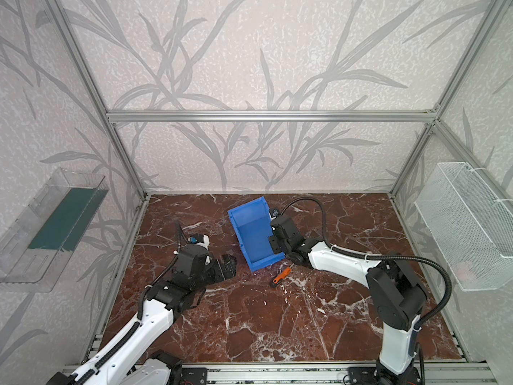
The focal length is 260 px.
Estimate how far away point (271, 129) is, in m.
1.034
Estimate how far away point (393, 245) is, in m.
1.063
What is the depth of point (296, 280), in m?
0.959
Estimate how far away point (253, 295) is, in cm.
92.6
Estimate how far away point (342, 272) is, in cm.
60.5
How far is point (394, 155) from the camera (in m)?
1.130
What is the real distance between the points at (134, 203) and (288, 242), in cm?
82.6
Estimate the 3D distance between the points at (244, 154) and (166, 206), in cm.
42.5
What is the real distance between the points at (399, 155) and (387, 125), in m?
0.170
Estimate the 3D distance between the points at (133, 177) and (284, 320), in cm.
86.2
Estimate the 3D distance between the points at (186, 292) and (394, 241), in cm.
86.6
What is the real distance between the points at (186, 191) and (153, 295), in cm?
78.2
